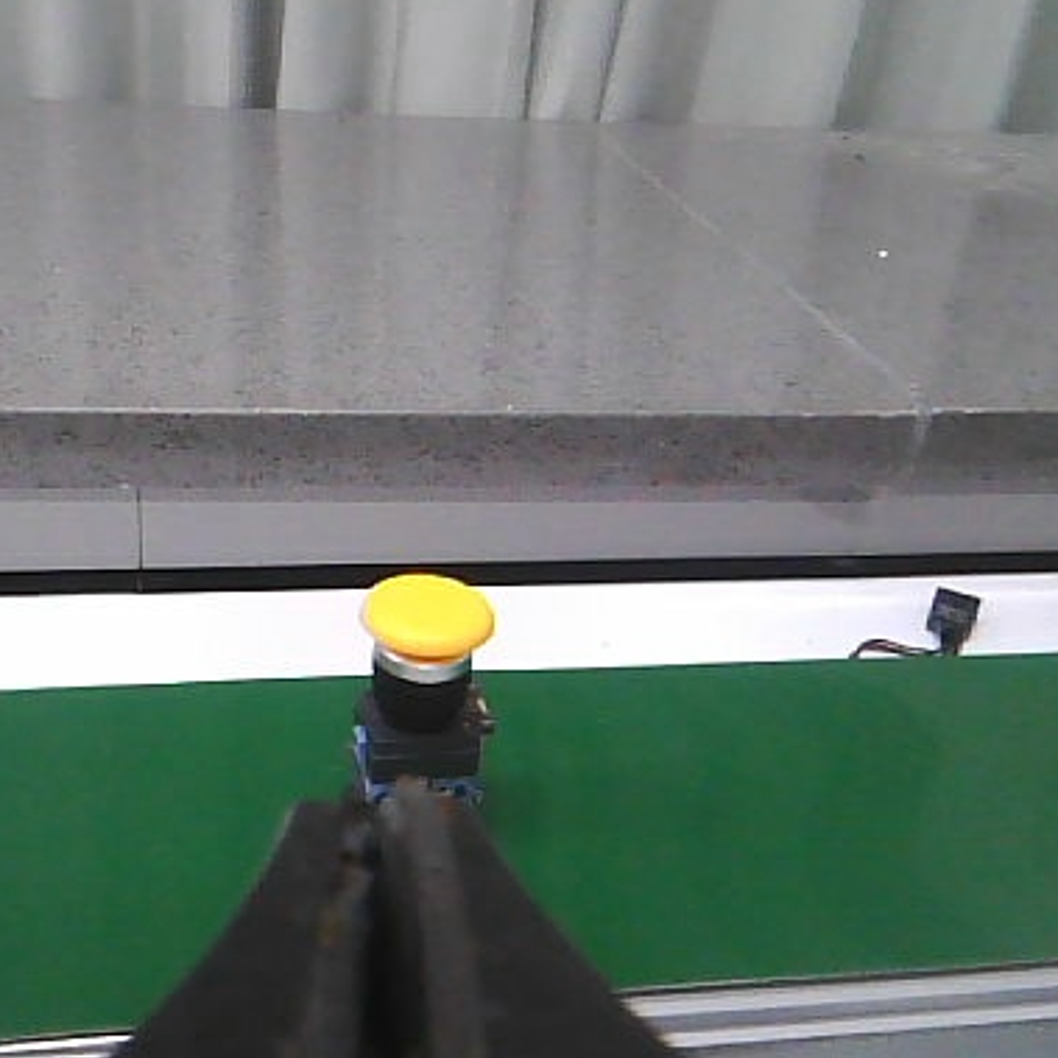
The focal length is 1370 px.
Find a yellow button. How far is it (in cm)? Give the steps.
Position in the image: (420, 615)
Endpoints: (364, 618), (492, 618)
Size in pixels = 492 - 364 = 128 px
Actual size ≈ 3.6 cm
Depth = focal length · actual size / size in pixels = 1370 · 3.6 / 128 = 38.5 cm
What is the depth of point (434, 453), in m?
0.639
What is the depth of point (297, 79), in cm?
116.1
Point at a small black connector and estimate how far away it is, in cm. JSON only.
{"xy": [953, 609], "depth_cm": 66.8}
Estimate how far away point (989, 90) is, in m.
1.276
